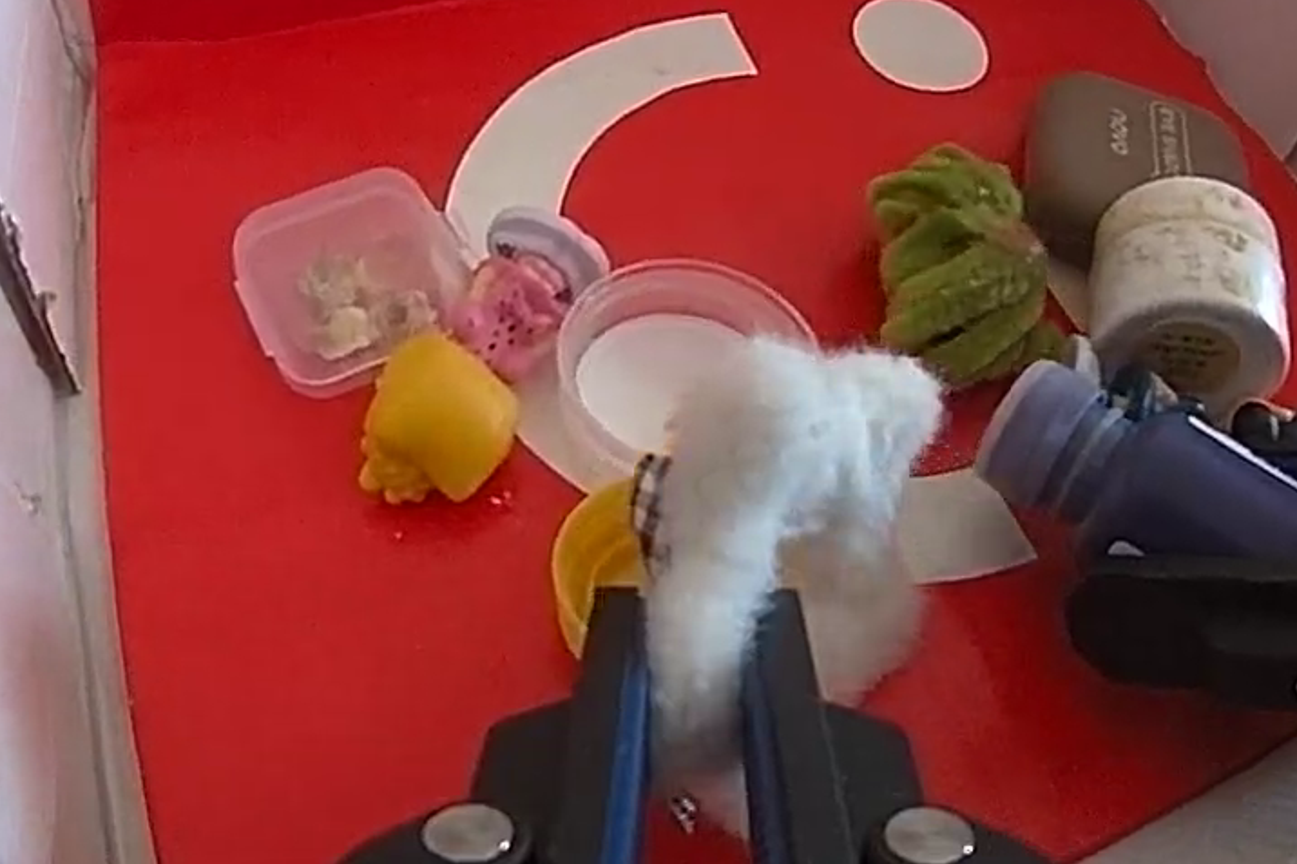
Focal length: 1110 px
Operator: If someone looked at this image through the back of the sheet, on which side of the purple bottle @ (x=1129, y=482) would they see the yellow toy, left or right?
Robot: right
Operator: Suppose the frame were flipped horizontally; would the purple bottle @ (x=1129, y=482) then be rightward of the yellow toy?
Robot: no
